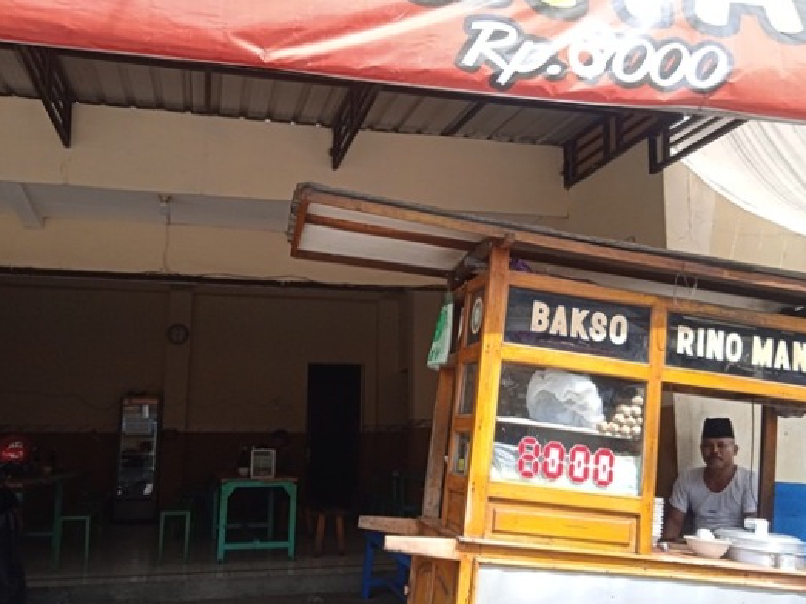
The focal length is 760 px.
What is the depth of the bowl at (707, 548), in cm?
267.0
